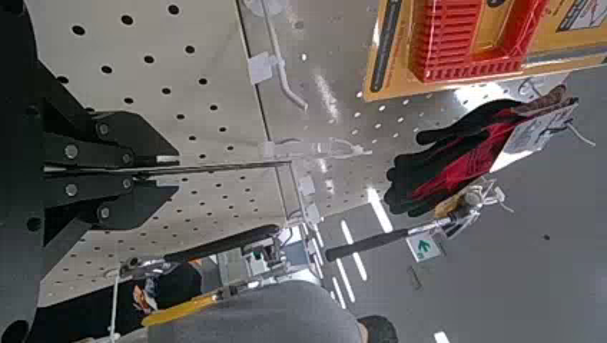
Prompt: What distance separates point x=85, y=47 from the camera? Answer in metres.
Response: 0.198 m

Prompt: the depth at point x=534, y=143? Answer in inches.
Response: 14.5 in

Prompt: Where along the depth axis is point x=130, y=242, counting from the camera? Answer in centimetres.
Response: 40.3 cm

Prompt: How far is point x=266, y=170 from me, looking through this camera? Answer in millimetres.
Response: 371 mm

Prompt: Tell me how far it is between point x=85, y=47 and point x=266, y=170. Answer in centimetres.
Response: 21.2 cm

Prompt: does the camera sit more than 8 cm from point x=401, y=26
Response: yes

